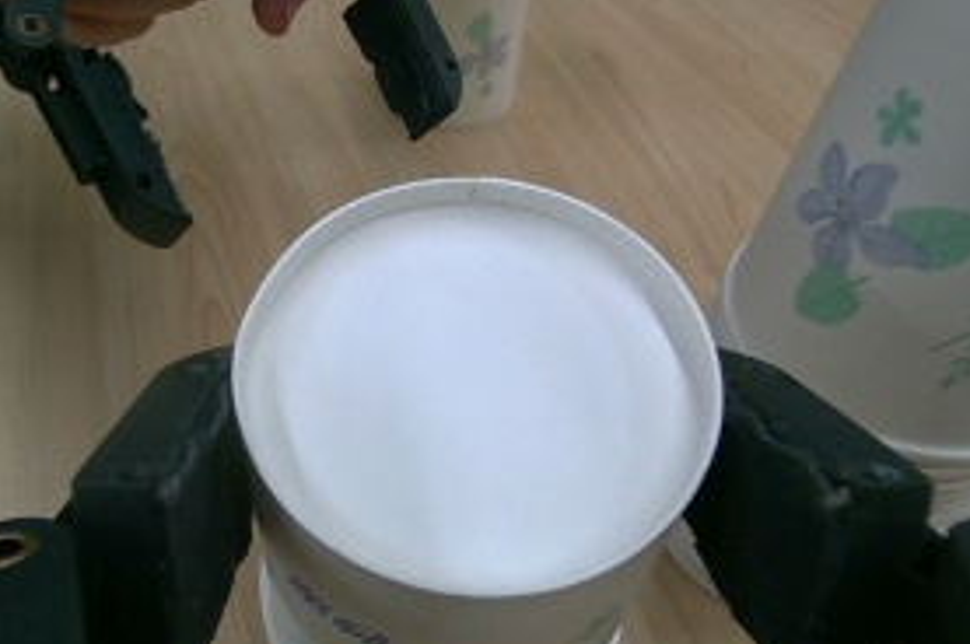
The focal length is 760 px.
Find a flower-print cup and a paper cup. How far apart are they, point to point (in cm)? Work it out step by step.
Flower-print cup: at (477, 383), depth ~ 8.7 cm
Paper cup: at (936, 281), depth ~ 12.0 cm
Difference in the image plane ~ 7.8 cm
Depth difference = 12.0 - 8.7 = 3.3 cm
Straight-line distance = sqrt(difference in the image plane**2 + depth difference**2) = sqrt(7.8**2 + 3.3**2) = 8.5 cm
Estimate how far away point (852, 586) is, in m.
0.069
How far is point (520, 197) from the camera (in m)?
0.099
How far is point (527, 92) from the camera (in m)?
0.382
